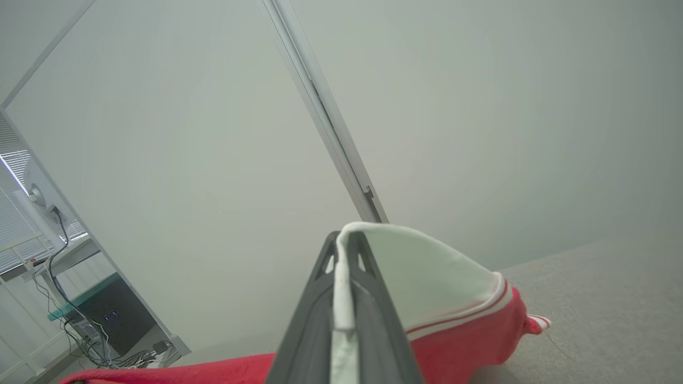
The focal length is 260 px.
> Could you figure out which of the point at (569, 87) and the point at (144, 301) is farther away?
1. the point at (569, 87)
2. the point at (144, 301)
2
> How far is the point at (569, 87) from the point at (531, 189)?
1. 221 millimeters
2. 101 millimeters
1
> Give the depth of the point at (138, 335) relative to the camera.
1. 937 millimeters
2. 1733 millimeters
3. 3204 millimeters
2
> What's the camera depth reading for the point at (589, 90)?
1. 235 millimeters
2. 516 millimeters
2
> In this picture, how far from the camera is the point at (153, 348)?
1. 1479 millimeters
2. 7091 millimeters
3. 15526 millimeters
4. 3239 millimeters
1
